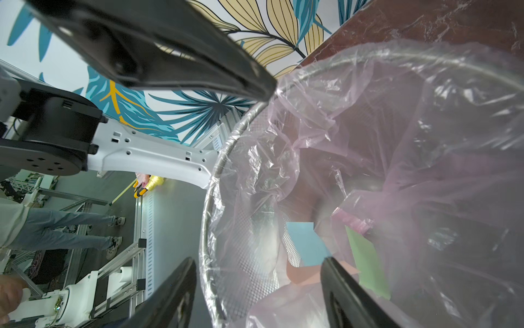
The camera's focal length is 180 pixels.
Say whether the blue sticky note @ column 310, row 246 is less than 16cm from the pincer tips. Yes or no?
no
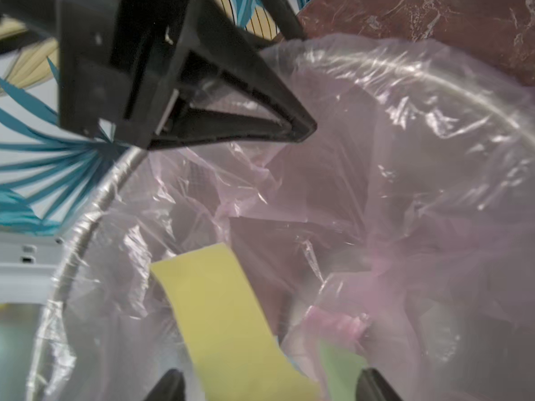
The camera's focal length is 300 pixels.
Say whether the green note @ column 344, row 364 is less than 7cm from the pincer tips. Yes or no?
no
